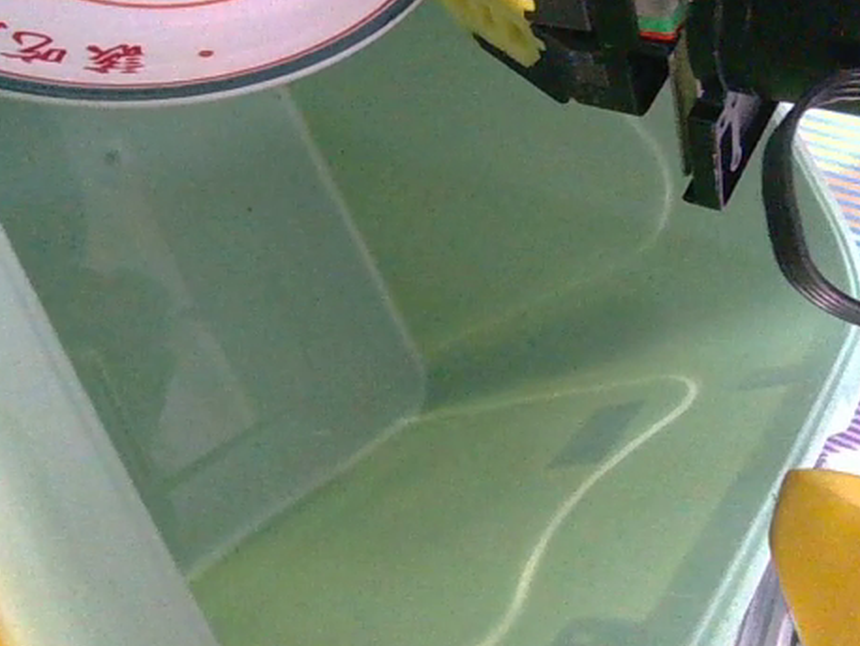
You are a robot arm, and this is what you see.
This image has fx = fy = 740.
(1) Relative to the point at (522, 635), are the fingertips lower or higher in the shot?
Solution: higher
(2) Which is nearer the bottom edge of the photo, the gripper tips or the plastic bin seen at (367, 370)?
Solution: the gripper tips
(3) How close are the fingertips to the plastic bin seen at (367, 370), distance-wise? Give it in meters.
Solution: 0.247 m
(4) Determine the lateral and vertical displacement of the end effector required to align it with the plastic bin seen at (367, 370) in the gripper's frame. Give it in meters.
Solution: left: 0.019 m and down: 0.132 m
